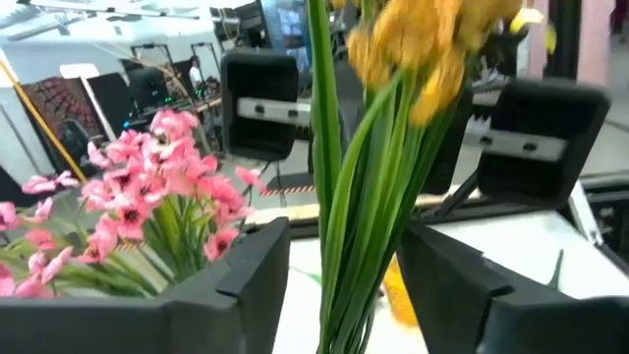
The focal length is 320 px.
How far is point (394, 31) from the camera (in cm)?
8.0
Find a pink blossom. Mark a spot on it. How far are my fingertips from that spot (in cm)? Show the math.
Where the fingertips would meet: pixel (346, 236), depth ≈ 11.0 cm
Pink blossom: pixel (37, 236), depth ≈ 25.0 cm
Ahead = object depth - fingertip depth = 25.0 - 11.0 = 14.0 cm
Right of the fingertips ≈ -23.2 cm
Down from the fingertips ≈ 2.6 cm
Distance = √(ahead² + right² + down²) = √(14.0² + (-23.2)² + 2.6²) = 27.2 cm
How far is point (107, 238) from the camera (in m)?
0.244
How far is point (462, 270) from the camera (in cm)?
6.9
